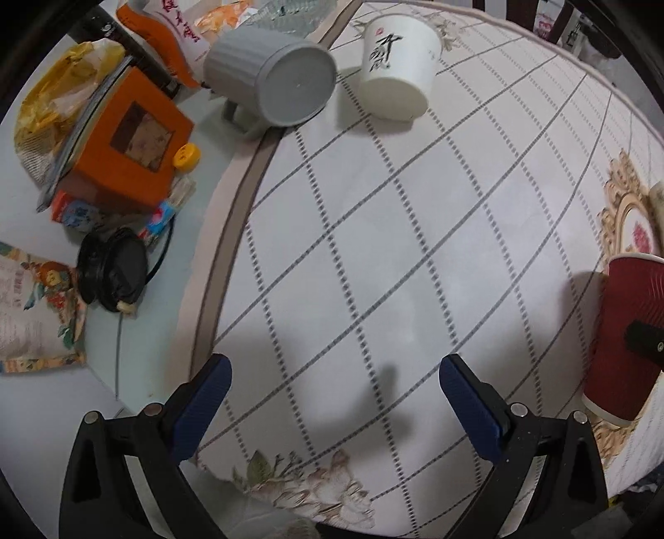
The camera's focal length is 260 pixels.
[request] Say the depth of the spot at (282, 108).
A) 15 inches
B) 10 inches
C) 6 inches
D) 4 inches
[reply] C)
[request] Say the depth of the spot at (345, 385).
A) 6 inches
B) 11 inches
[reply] A)
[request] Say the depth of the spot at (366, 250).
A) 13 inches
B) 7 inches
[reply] B)
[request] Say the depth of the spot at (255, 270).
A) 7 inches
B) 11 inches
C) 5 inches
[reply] A)
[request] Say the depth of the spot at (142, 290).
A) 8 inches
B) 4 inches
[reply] A)
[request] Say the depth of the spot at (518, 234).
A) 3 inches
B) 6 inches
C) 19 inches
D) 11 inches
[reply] B)
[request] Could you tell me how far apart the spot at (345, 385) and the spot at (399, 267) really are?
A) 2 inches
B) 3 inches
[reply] B)
